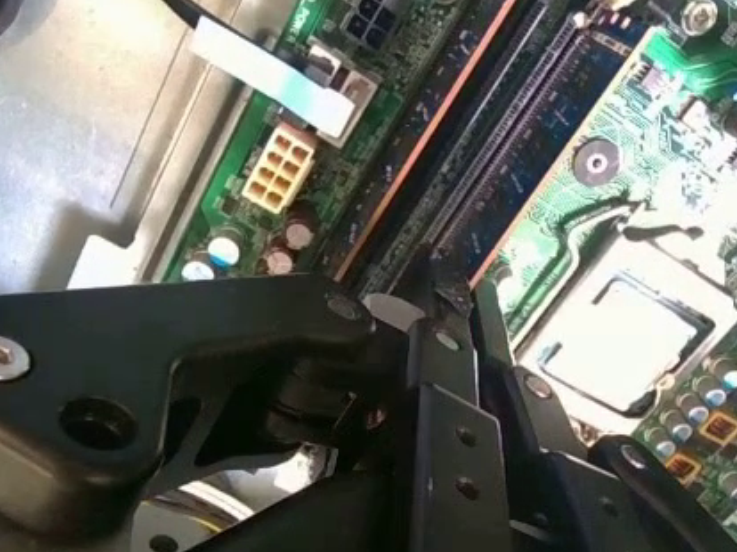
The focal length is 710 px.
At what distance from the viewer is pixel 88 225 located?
0.668 ft

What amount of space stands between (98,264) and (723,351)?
177mm

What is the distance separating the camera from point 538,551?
82 millimetres

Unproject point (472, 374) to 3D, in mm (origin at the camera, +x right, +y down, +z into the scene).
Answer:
(18, 17, 117)

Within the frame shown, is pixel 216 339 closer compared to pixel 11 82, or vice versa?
pixel 216 339

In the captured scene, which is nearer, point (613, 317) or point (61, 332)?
point (61, 332)

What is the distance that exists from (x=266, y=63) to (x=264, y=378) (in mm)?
78

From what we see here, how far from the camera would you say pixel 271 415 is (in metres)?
0.10

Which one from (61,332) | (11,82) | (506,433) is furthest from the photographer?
(11,82)

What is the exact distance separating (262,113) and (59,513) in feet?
0.40

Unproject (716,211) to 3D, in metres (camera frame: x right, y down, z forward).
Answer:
(0.091, -0.017, 0.180)

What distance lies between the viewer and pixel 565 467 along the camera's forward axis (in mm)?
95

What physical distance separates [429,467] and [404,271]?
0.291ft

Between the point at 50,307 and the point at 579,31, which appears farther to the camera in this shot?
the point at 579,31

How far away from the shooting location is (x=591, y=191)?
17.9cm

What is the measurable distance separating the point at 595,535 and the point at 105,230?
0.538 feet

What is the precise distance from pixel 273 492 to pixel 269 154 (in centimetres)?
11.8

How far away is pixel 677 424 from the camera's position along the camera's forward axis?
0.665 feet

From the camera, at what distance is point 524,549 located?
0.269 ft

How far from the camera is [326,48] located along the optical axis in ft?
0.53

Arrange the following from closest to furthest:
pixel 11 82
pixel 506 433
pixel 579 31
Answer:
1. pixel 506 433
2. pixel 579 31
3. pixel 11 82

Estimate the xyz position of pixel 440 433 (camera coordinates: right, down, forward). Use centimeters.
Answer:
(0.9, 2.0, 9.0)

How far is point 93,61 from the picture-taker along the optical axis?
18.6 centimetres
